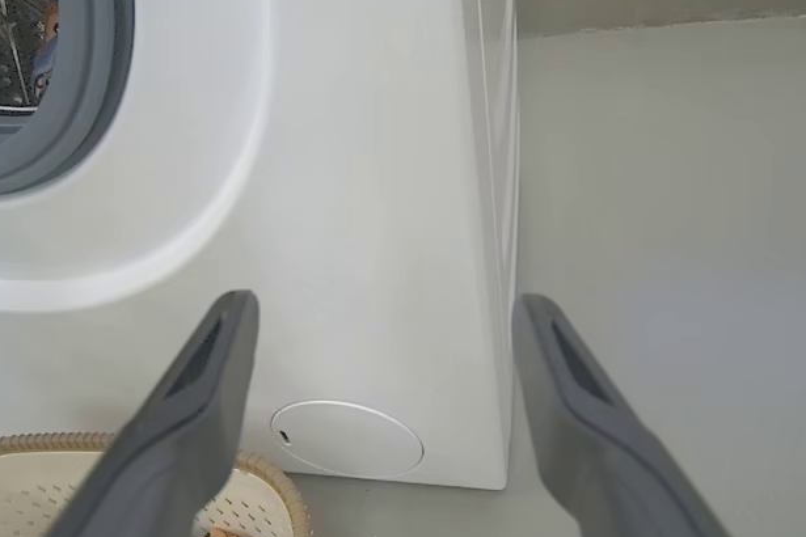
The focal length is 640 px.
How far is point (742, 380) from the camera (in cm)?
48.4
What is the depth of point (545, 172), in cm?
71.6
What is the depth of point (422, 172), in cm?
26.8
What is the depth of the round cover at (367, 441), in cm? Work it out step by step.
Actual size ≈ 9.9 cm
Edge pixels: (275, 432), (423, 447)
Size in pixels = √((423 - 275)² + (447 - 432)²) = 149 px
Distance from the camera = focal length · actual size / size in pixels = 640 · 9.9 / 149 = 42.5 cm
